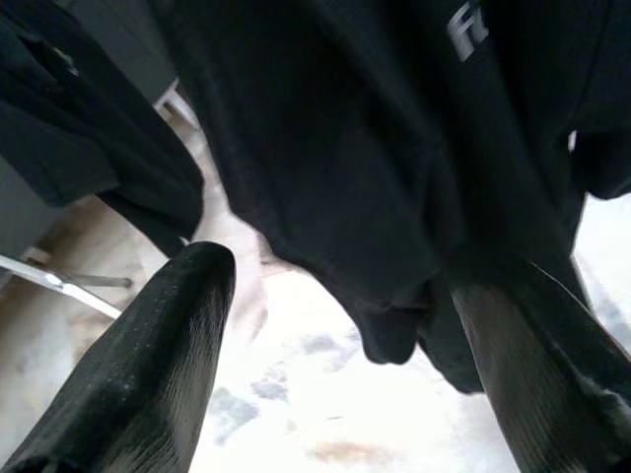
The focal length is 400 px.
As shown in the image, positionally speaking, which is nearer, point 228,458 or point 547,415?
point 547,415

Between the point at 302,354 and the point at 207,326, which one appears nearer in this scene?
the point at 207,326

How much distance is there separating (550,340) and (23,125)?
750mm

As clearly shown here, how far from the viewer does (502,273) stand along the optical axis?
0.077 metres

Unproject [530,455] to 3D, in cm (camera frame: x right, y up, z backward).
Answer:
(3.6, -3.8, -6.7)

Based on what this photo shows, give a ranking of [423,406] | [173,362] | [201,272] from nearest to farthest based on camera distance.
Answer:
[173,362], [201,272], [423,406]

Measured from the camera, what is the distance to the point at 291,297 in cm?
93.1

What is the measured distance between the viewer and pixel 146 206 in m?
0.843

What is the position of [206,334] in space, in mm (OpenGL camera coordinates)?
(-22, -19, -76)

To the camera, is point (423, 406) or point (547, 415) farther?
point (423, 406)

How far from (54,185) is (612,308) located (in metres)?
0.967

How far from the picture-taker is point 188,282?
74mm

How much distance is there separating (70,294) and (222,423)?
1.385ft

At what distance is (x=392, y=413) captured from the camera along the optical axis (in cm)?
72.2

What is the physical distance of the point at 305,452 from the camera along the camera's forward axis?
2.461 feet

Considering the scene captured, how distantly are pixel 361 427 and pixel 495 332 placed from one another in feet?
2.423

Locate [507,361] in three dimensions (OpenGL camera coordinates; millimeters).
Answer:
(35, -23, -73)

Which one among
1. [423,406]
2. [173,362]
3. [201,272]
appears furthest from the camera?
[423,406]

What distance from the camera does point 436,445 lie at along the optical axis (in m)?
0.671

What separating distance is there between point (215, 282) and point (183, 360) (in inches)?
0.91

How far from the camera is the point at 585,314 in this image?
62 millimetres

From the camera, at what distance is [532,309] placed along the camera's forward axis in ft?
0.216

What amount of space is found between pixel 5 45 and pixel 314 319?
2.366 feet
